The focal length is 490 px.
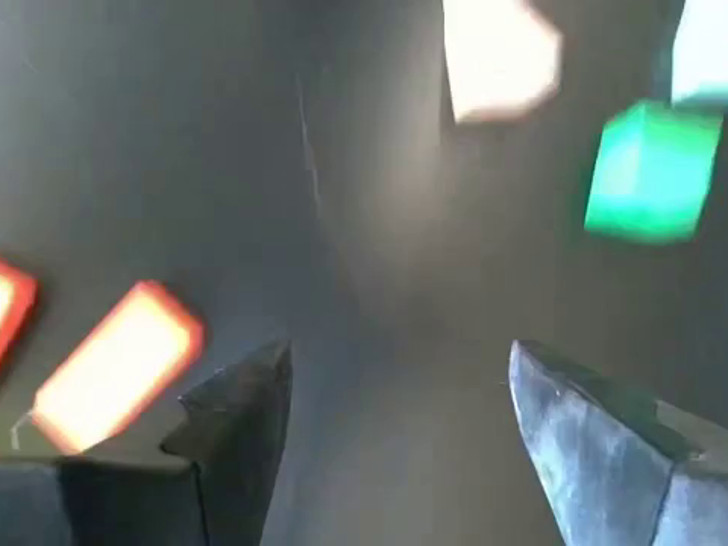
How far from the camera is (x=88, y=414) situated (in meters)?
0.183

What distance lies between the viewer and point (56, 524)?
0.115 ft

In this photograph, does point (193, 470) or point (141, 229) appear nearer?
point (193, 470)

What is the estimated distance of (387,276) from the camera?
20.3 cm

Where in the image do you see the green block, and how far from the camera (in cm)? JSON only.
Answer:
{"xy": [652, 170], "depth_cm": 17.6}

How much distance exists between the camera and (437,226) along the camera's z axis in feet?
0.667

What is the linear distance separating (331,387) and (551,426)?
12.5 centimetres

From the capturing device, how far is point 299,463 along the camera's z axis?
20.1cm

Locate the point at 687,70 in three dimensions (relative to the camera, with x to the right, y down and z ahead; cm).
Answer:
(13.7, -8.6, 20.7)

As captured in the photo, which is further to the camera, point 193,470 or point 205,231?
point 205,231

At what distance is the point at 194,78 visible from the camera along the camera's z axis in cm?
20.1

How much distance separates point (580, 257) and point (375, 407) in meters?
0.106

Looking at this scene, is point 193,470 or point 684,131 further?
point 684,131

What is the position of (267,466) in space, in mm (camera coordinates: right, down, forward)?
(-17, 34, 85)

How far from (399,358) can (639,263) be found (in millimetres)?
109

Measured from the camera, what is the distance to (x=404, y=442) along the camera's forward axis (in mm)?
202

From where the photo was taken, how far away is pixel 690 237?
207 mm

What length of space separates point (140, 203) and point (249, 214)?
1.76 inches
